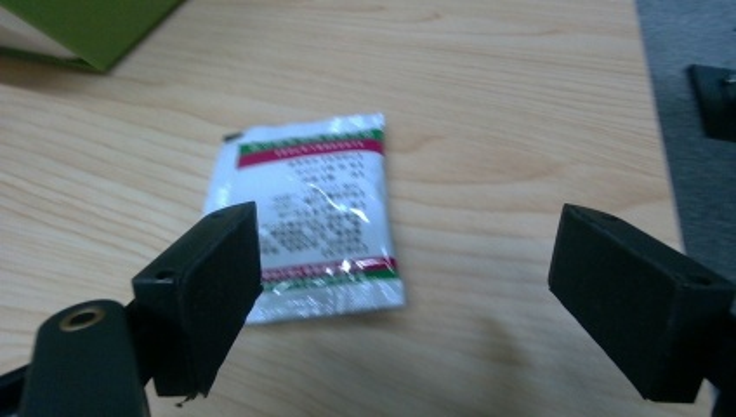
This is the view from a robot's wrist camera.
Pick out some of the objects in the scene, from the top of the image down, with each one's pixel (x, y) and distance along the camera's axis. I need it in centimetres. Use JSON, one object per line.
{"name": "black plastic part", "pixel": [716, 87], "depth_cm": 103.2}
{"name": "black plastic part", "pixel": [191, 303], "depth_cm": 7.4}
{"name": "black plastic part", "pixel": [660, 315], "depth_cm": 7.5}
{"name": "black plastic part", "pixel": [84, 362], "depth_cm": 5.9}

